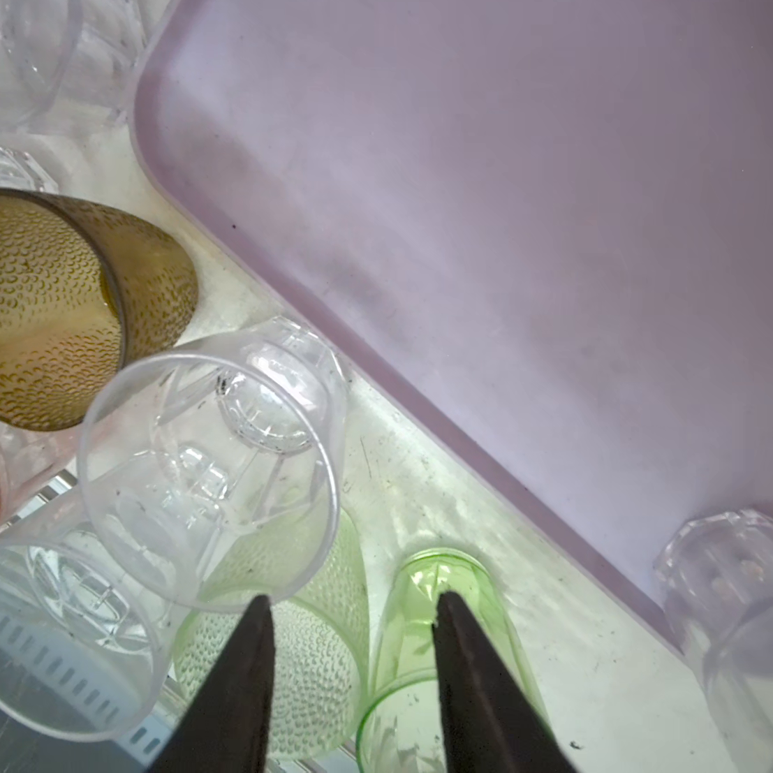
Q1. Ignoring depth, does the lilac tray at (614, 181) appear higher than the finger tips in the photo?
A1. yes

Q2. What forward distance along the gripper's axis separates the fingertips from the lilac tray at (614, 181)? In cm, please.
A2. 12.9 centimeters

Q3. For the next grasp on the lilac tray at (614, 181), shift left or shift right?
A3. right

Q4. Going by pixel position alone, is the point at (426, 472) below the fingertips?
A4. no

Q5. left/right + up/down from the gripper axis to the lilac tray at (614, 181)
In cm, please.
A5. right 10.7 centimeters / up 6.1 centimeters

